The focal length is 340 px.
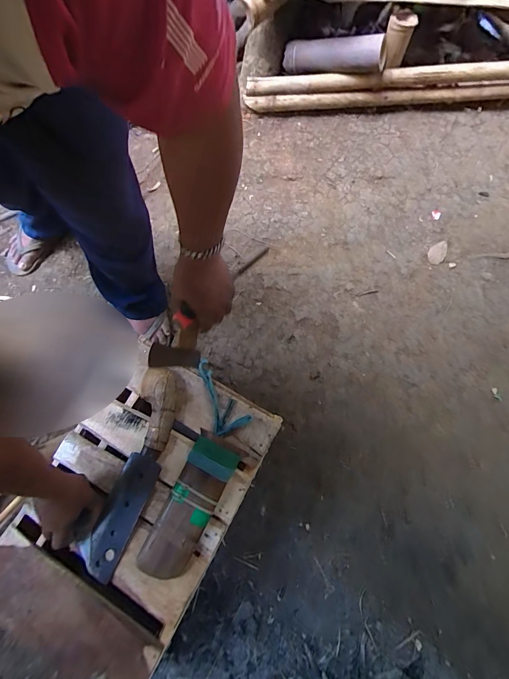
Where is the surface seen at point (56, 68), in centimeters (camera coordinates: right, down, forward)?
(-9.3, -12.8, 16.2)

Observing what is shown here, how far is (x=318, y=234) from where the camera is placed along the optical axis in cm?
102.2

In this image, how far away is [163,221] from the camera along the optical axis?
42.04 inches

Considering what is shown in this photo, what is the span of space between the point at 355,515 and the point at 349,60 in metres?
1.263

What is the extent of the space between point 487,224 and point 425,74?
49.8cm

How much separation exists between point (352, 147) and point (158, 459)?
1.076 metres

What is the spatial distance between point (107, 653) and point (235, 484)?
0.323 m

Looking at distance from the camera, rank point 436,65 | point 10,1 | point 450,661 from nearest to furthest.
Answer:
point 10,1 < point 450,661 < point 436,65

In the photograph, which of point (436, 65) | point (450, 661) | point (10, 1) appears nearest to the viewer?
point (10, 1)

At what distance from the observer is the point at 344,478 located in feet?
2.752

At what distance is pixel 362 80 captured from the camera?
1.054 m

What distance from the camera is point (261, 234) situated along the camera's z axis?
3.401 feet

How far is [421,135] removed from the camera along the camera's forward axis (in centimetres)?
109.5

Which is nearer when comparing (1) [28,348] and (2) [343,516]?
(2) [343,516]

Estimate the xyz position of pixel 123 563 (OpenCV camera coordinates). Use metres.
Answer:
(-0.233, 0.398, 0.610)

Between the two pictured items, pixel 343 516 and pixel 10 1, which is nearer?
pixel 10 1

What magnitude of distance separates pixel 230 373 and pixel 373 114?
37.92 inches

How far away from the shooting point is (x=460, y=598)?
790 mm

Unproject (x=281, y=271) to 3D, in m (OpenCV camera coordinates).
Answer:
(0.077, -0.196, 0.991)

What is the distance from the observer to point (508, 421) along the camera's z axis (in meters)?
0.856

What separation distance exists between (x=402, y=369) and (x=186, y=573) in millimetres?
673

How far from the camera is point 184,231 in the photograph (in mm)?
463

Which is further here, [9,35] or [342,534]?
[342,534]
